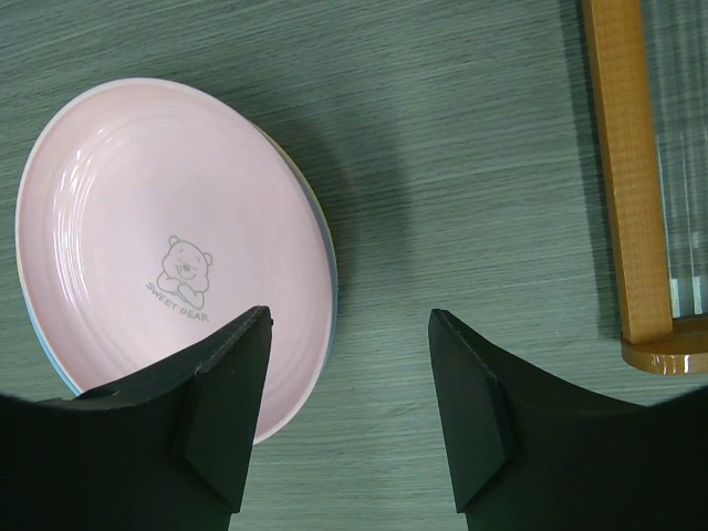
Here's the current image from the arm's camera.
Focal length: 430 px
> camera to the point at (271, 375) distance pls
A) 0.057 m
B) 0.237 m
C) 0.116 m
B) 0.237 m
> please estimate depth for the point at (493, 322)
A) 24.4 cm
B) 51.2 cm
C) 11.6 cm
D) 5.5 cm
A) 24.4 cm
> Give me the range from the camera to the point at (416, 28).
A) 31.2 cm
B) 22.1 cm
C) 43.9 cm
B) 22.1 cm
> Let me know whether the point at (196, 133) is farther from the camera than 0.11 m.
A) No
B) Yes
B) Yes
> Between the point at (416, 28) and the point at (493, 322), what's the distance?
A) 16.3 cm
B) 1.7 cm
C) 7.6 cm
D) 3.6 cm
A) 16.3 cm
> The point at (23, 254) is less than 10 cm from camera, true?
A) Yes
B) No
B) No
